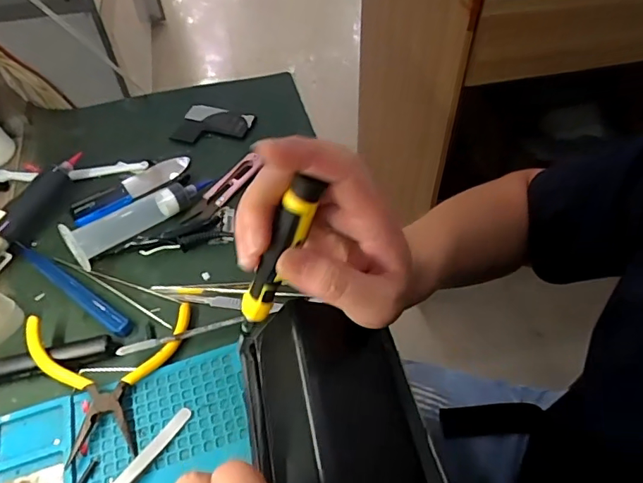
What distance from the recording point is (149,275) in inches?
16.24

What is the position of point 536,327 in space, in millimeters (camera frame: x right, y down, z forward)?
(545, 217, 1235)

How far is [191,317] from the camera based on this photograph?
1.275 ft

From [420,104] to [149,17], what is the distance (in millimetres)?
1641

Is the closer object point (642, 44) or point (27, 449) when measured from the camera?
point (27, 449)

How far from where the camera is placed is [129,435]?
326 millimetres

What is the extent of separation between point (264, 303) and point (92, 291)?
0.655 feet

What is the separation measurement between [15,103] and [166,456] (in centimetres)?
40.9

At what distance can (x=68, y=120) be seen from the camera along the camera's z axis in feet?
1.82

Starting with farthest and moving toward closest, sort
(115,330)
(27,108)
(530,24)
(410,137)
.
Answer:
(410,137) → (530,24) → (27,108) → (115,330)

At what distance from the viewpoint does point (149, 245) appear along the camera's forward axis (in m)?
0.42

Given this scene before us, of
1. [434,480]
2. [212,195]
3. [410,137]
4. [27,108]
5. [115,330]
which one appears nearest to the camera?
[434,480]

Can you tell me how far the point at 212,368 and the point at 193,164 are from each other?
0.22 m

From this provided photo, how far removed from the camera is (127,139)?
0.52m

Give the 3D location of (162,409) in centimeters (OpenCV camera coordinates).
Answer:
(-11.0, 11.6, 33.8)

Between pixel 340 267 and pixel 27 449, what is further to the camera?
pixel 27 449

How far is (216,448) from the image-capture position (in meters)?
0.32

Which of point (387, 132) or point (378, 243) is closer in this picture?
point (378, 243)

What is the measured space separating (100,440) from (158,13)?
7.423ft

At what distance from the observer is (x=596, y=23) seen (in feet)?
2.41

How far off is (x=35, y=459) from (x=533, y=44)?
31.49 inches

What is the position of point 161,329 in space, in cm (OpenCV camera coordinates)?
(-12.4, 6.8, 37.9)

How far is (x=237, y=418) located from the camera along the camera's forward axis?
0.33m
